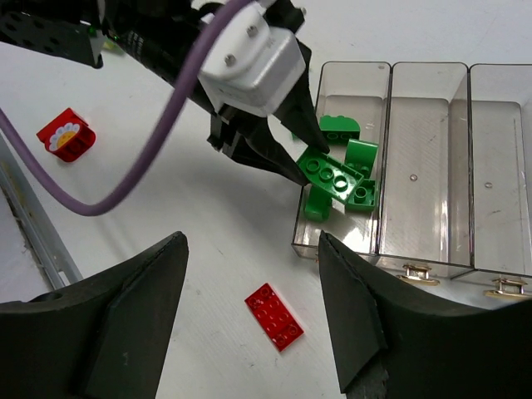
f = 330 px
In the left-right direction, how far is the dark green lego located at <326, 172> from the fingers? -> 6.5 cm right
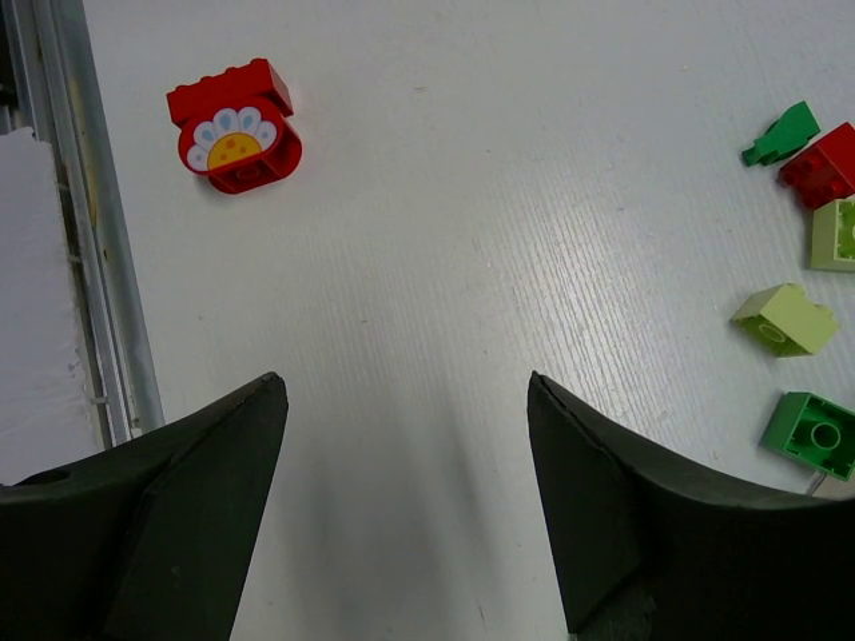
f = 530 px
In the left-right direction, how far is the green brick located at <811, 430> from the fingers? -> 19.1 cm right
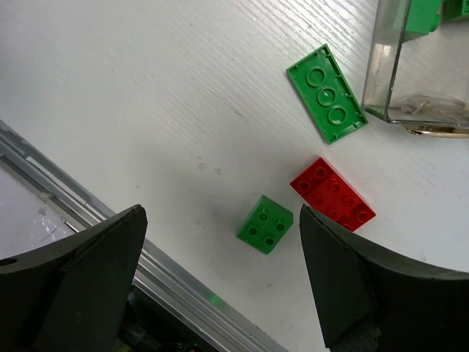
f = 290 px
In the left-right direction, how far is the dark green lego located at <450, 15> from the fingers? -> 14.3 cm right
